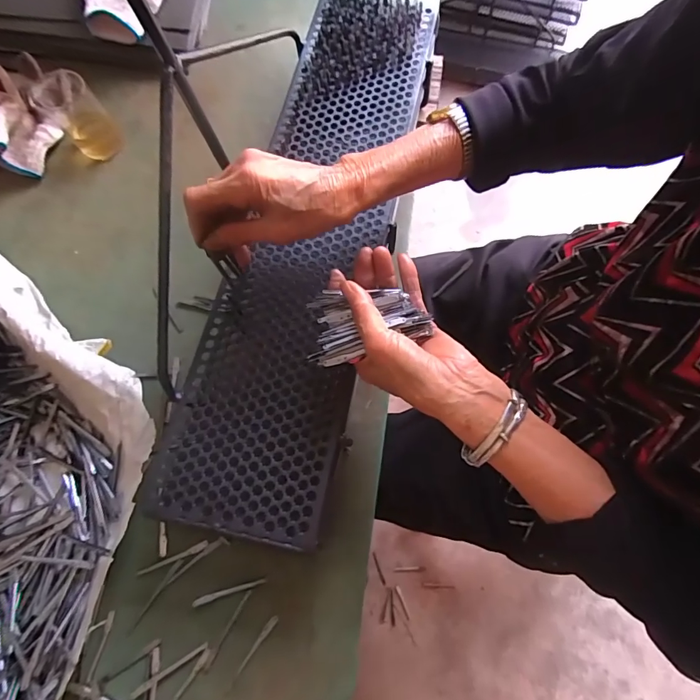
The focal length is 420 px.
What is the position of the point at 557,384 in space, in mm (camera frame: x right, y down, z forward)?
(184, 30, 361)

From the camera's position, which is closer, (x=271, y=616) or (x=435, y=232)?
(x=271, y=616)

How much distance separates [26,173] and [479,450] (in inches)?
24.33

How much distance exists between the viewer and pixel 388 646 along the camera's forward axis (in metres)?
0.904

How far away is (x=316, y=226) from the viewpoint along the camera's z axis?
0.333 metres

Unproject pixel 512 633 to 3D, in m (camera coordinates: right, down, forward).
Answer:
(0.349, 0.602, 0.900)

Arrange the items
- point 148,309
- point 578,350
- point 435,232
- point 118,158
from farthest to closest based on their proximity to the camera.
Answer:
1. point 435,232
2. point 118,158
3. point 148,309
4. point 578,350

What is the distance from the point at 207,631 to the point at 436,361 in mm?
320

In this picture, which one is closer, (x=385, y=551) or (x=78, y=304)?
(x=78, y=304)

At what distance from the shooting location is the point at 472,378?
11.37 inches

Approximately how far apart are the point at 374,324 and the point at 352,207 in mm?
99

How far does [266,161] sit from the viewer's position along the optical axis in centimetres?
30.4

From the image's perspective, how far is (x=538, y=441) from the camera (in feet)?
0.921

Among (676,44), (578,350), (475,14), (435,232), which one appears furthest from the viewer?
(475,14)

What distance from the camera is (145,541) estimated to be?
414mm

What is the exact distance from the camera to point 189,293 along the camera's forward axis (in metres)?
0.479

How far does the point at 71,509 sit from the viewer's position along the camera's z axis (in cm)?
42.2

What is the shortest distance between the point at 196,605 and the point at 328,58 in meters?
0.566

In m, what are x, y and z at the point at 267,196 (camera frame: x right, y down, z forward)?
(-0.059, -0.113, 0.304)

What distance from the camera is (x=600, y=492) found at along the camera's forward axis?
0.271m

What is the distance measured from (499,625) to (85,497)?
2.874 feet

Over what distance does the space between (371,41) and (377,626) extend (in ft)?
3.417

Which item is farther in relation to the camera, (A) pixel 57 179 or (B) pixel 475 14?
(B) pixel 475 14
